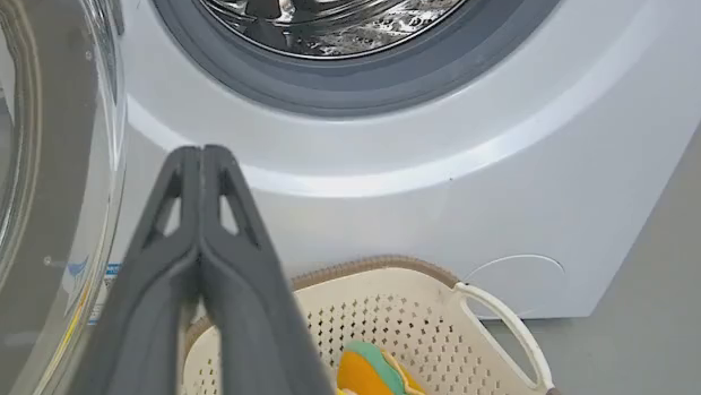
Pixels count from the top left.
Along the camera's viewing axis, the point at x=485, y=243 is 62.9 centimeters out.
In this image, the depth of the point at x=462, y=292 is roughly 59.1 centimeters.
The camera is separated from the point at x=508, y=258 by 64.9 centimeters.
